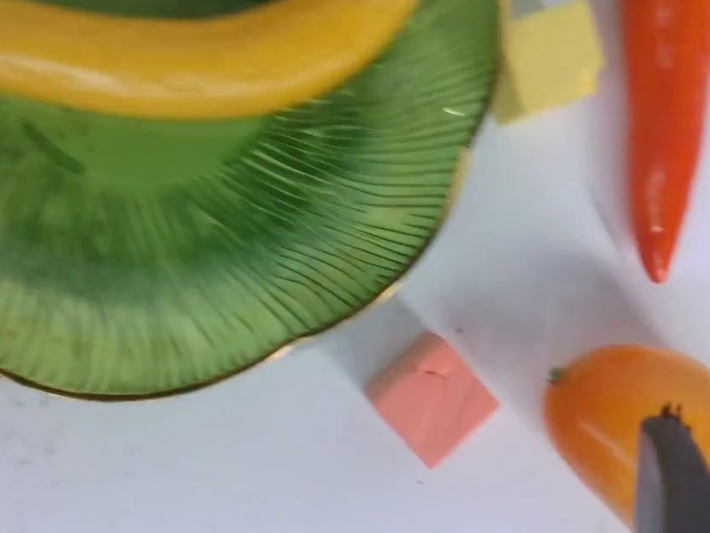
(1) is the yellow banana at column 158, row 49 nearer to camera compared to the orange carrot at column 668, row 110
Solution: Yes
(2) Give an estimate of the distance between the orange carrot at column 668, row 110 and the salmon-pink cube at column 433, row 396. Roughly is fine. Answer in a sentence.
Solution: A straight line from the orange carrot at column 668, row 110 to the salmon-pink cube at column 433, row 396 would be 14 centimeters long.
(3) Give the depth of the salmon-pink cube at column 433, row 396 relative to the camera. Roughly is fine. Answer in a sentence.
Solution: Seen from the camera, the salmon-pink cube at column 433, row 396 lies at a depth of 28 centimeters.
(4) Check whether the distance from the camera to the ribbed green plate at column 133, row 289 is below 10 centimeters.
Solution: No
